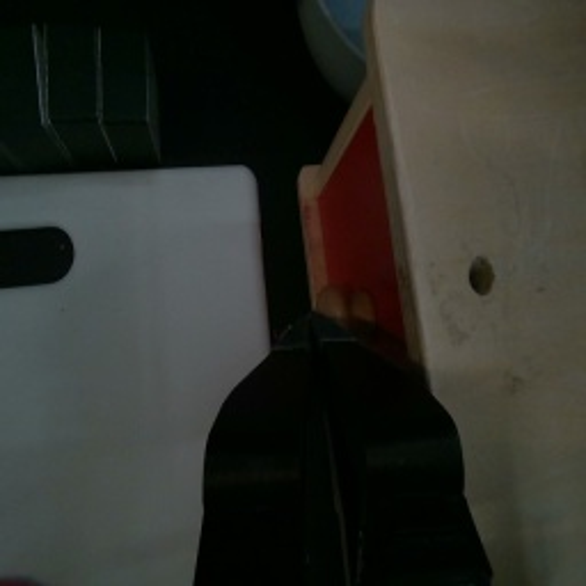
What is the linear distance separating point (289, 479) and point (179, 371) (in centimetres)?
13.7

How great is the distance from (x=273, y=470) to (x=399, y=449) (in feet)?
0.082

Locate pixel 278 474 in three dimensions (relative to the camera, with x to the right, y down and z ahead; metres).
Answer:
(-0.003, 0.027, 0.070)

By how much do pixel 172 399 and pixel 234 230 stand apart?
0.079 metres

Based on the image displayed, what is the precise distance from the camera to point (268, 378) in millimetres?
94

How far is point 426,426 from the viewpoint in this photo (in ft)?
0.240

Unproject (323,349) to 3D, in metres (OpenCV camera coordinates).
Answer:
(0.010, 0.013, 0.113)

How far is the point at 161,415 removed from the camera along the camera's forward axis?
7.37 inches

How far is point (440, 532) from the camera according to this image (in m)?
0.066

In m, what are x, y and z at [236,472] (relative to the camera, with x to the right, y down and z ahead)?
(-0.011, 0.027, 0.070)

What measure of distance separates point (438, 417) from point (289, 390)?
0.113 feet

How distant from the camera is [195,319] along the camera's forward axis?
0.653ft

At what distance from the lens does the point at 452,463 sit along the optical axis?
70mm

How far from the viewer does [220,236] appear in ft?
0.683

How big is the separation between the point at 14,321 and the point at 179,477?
10.1cm

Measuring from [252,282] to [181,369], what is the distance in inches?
2.10

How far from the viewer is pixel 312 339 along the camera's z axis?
12.3 cm

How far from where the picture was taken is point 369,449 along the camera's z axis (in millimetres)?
71
